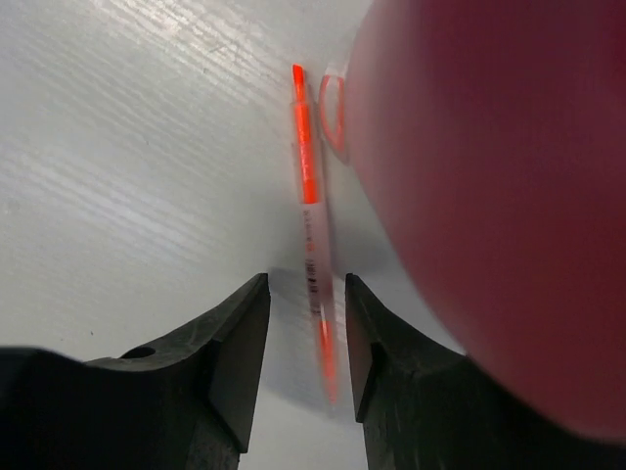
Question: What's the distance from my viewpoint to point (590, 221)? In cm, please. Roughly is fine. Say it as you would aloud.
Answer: fourteen centimetres

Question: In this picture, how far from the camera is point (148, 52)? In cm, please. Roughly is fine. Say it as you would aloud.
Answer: twelve centimetres

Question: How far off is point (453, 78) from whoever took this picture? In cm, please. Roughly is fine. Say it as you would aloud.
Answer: thirteen centimetres

